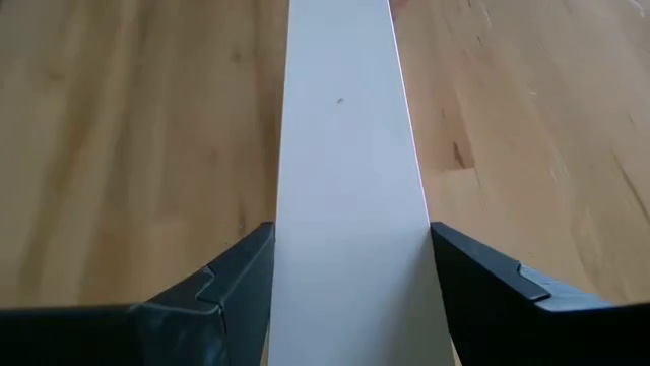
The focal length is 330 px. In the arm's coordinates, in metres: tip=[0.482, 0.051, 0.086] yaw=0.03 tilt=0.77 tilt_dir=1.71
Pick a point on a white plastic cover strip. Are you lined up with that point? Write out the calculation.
White plastic cover strip: at (358, 314)
Where the gripper would land, going straight down: (358, 239)
Gap right in the picture ≈ -0.001 m
Gap up in the picture ≈ -0.024 m
Picture right, in the arm's axes = (cos(yaw), sin(yaw)) = (cos(0.03), sin(0.03)) = (1.000, 0.030)
Picture up, in the arm's axes = (-sin(yaw), cos(yaw)) = (-0.030, 1.000)
Move = gap right * picture right + gap up * picture up = -0.001 * (1.000, 0.030) + (-0.024) * (-0.030, 1.000) = (0.000, -0.024) m
New position = tip + move = (0.482, 0.051) + (0.000, -0.024) = (0.482, 0.027) m
Length of the move = sqrt(0.000^2 + (-0.024)^2) = 0.024 m
Lined up (within 0.02 m)? 0.024 >= 0.02, so no
